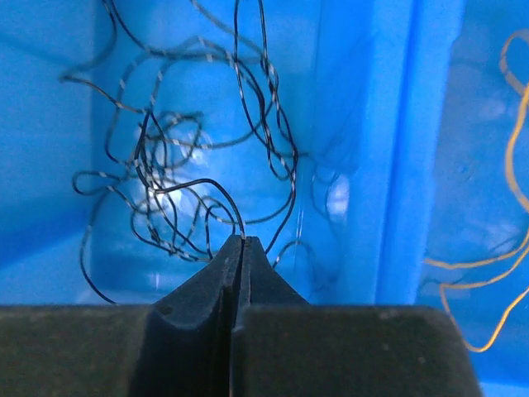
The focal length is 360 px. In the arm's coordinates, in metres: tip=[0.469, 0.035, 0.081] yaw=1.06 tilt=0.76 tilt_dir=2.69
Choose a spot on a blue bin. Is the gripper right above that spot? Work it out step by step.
Blue bin: pixel (397, 165)
Going straight down, the gripper lands at: (253, 215)
Offset right in the image ≈ 0.048 m
Offset up in the image ≈ 0.033 m
Image right, in the arm's axes = (cos(yaw), sin(yaw)) = (cos(1.06), sin(1.06)) = (0.489, 0.872)
Image up, in the arm's axes = (-sin(yaw), cos(yaw)) = (-0.872, 0.489)
Move = offset right × image right + offset up × image up = 0.048 × (0.489, 0.872) + 0.033 × (-0.872, 0.489) = (-0.005, 0.058) m
Target = tip + move = (0.469, 0.035) + (-0.005, 0.058) = (0.464, 0.093) m
Distance to move = √((-0.005)² + 0.058²) = 0.058 m
Lined up (within 0.02 m)? 0.058 ≥ 0.02, so no
